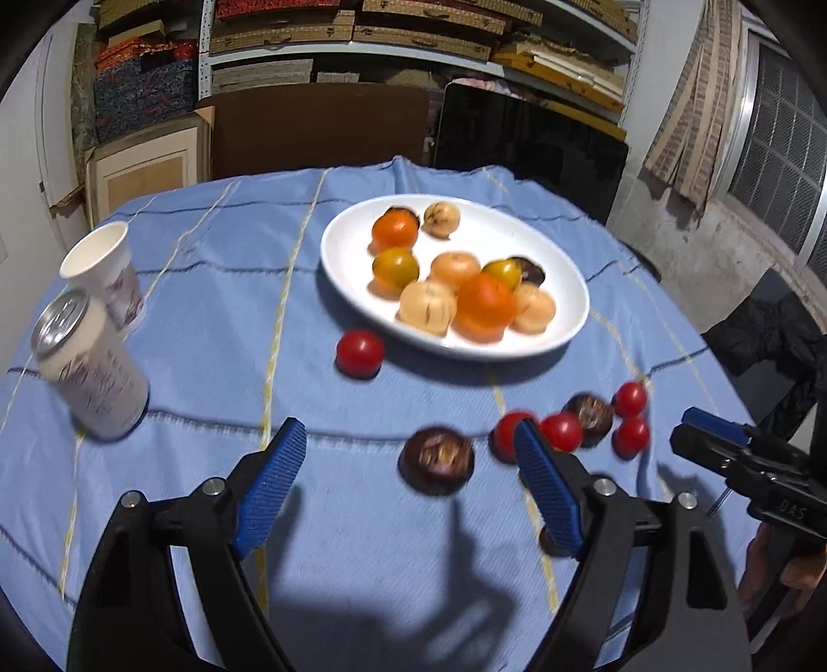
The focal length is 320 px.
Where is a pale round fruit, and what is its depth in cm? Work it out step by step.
Location: (426, 304)
Edges: (401, 294), (454, 317)
Span in the image = √((454 - 401)² + (317 - 294)²) = 58 px
True span ≈ 4.0 cm
Depth = focal length · true span / span in the image = 320 · 4.0 / 58 = 22.1 cm
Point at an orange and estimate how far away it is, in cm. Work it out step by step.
Location: (397, 227)
Edges: (371, 230), (418, 230)
Span in the image = 418 - 371 = 47 px
True span ≈ 4.4 cm
Depth = focal length · true span / span in the image = 320 · 4.4 / 47 = 30.0 cm
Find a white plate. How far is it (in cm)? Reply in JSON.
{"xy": [489, 234], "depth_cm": 36.3}
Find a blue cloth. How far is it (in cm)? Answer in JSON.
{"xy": [383, 577], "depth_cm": 13.0}
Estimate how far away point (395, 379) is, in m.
0.217
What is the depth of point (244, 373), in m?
0.200
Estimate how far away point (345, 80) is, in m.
0.882
